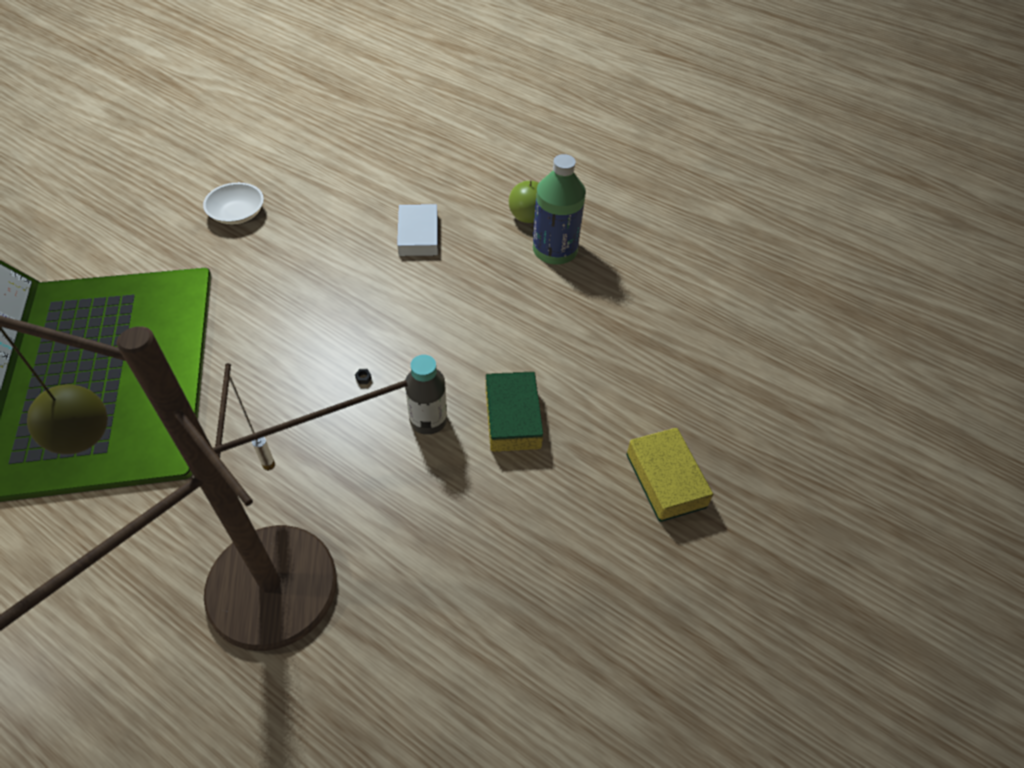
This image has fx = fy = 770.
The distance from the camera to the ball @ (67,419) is 0.597 m.
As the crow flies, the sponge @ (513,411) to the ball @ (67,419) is 0.499 m.
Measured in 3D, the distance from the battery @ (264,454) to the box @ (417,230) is 0.476 m.
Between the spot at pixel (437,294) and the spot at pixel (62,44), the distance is 0.991 m.
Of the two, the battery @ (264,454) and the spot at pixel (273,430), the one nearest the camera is the spot at pixel (273,430).
